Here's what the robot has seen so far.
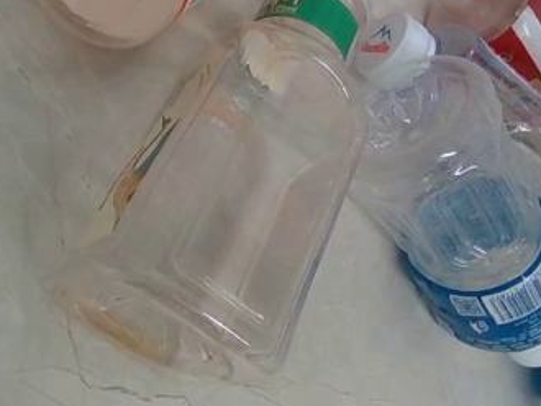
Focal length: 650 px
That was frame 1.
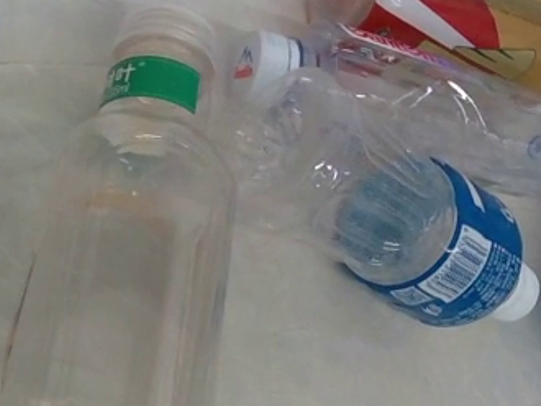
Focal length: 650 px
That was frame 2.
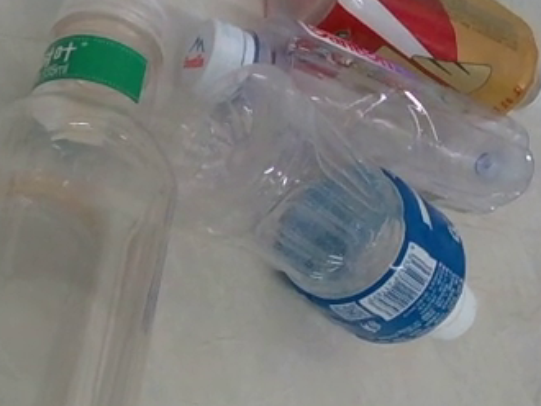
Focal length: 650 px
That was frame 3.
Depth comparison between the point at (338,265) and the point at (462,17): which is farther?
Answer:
point at (462,17)
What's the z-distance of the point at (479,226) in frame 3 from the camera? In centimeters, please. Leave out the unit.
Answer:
36.9
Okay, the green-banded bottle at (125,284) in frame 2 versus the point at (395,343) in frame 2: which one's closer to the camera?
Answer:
green-banded bottle at (125,284) in frame 2
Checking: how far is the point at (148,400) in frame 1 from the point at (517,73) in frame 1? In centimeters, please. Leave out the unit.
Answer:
22.9
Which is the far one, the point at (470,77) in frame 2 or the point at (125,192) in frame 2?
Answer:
point at (470,77) in frame 2
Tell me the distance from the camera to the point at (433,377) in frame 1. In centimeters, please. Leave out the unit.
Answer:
28.9
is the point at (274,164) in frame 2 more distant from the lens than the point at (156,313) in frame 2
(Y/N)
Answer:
Y
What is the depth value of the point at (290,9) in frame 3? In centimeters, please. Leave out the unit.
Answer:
30.6
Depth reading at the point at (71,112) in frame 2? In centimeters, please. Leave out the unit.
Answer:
25.4
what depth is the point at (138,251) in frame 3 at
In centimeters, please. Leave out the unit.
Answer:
20.5
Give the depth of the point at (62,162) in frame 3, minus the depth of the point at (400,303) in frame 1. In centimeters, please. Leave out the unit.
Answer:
-9.1
